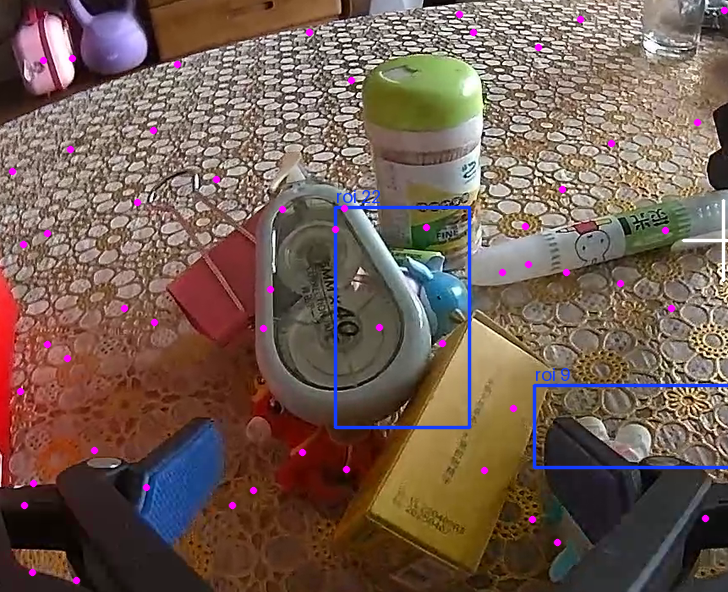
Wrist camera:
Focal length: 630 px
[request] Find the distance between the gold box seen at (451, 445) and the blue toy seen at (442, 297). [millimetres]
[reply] 60 mm
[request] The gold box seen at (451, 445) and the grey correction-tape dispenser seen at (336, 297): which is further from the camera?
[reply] the grey correction-tape dispenser
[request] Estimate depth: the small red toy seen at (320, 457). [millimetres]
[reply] 178 mm
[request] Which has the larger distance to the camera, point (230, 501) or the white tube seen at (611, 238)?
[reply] the white tube seen at (611, 238)
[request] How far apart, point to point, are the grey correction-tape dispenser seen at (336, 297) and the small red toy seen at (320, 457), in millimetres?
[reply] 47 mm
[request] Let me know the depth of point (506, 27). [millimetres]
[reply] 478 mm
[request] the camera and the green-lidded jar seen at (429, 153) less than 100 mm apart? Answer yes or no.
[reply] no
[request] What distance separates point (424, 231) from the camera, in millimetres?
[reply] 238 mm
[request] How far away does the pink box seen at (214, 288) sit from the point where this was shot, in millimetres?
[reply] 206 mm
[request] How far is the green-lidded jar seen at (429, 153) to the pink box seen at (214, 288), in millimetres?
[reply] 87 mm
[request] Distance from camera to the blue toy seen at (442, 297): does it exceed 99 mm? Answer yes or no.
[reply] yes
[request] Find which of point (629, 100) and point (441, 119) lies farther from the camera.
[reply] point (629, 100)
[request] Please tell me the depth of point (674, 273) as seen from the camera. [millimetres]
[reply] 237 mm
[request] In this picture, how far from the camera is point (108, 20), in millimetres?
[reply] 1332 mm
